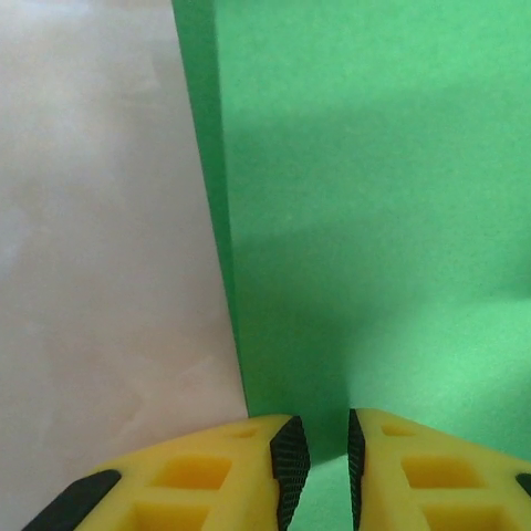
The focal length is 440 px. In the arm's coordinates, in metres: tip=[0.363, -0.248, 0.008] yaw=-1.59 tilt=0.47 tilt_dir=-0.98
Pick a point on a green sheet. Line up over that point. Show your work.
Green sheet: pixel (433, 157)
Going straight down, the gripper lands at: (317, 428)
Offset right in the image ≈ 0.023 m
Offset up in the image ≈ 0.056 m
Image right, in the arm's axes = (cos(yaw), sin(yaw)) = (cos(-1.59), sin(-1.59)) = (-0.019, -1.000)
Image up, in the arm's axes = (-sin(yaw), cos(yaw)) = (1.000, -0.019)
Move = offset right × image right + offset up × image up = 0.023 × (-0.019, -1.000) + 0.056 × (1.000, -0.019) = (0.056, -0.024) m
Target = tip + move = (0.363, -0.248) + (0.056, -0.024) = (0.419, -0.272) m
Distance to move = √(0.056² + (-0.024)²) = 0.061 m
Already lined up (within 0.02 m)? 0.061 ≥ 0.02, so no
